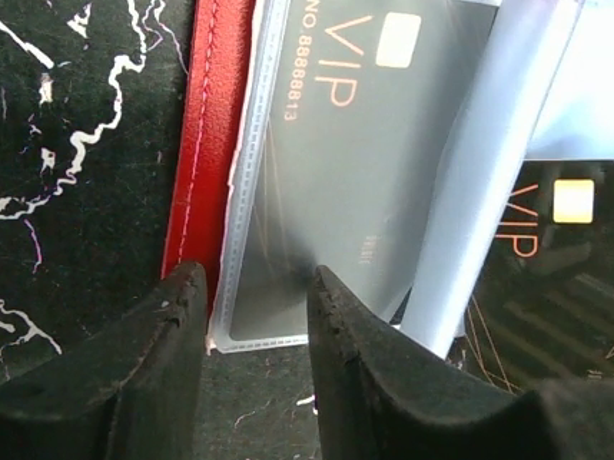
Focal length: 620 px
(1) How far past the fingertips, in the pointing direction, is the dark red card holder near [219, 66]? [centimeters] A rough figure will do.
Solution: Approximately 2 centimeters.
